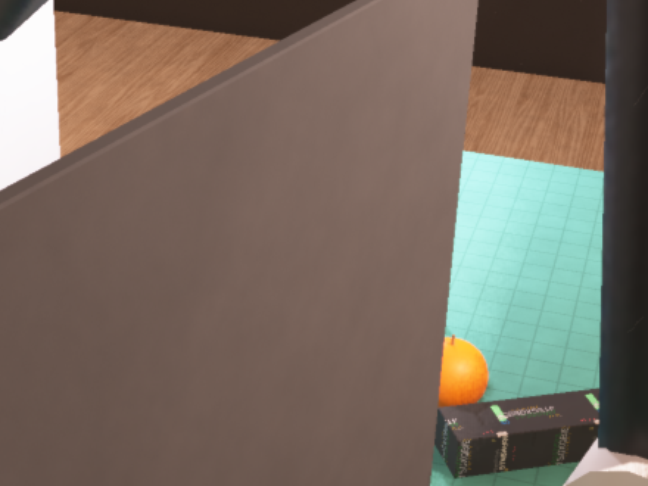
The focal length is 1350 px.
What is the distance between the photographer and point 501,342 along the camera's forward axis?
4.325ft

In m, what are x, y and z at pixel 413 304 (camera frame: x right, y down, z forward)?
(0.045, 0.031, 0.678)

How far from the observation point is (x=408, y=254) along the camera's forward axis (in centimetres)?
65.5

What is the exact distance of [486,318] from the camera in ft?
4.452

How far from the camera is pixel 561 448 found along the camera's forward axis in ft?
3.738

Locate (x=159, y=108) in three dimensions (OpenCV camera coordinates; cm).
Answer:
(-5.3, -4.4, 43.4)

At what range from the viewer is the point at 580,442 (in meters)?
1.142

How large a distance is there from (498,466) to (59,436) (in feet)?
2.469

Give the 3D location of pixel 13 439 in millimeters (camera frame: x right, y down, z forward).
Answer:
(-93, 59, 401)

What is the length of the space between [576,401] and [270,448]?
2.111ft

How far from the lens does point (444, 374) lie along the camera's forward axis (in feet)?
3.846

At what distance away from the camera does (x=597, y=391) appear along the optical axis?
1.180 m

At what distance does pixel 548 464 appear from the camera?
114.4cm

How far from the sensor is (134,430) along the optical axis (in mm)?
464
